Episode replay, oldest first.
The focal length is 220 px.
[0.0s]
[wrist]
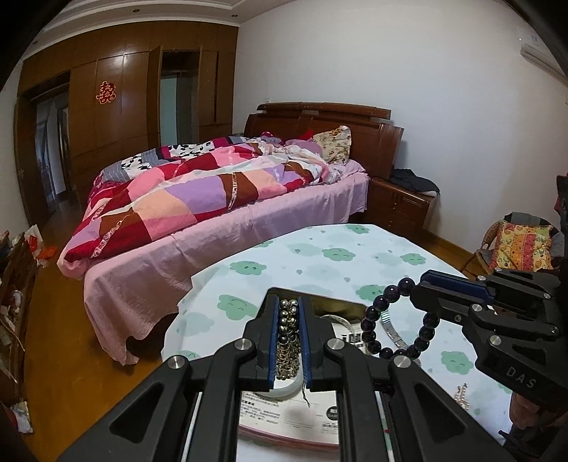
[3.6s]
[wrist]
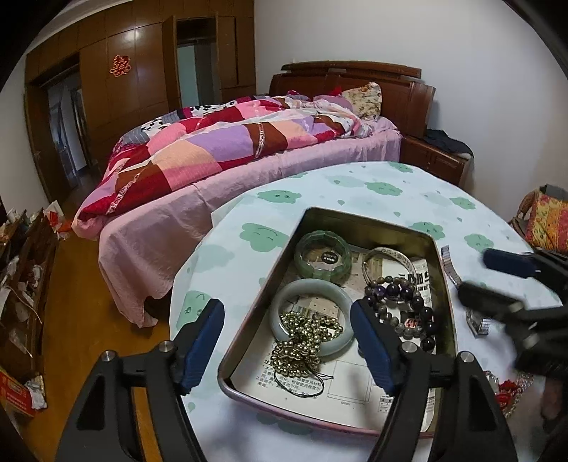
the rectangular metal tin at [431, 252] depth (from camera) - 0.6 feet
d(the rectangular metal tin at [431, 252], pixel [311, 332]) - 0.5 feet
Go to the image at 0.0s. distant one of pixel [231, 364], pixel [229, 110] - pixel [229, 110]
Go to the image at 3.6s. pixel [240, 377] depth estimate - 0.4 feet
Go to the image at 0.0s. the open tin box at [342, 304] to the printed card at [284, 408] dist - 0.5 feet
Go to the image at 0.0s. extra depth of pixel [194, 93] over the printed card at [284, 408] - 7.5 feet
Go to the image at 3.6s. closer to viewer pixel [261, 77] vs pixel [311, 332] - pixel [311, 332]
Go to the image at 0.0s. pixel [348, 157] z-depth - 5.5 feet
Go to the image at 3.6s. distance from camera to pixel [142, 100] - 6.4 feet
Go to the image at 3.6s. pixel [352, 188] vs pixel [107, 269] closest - pixel [352, 188]
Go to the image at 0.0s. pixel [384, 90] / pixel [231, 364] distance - 7.3 feet
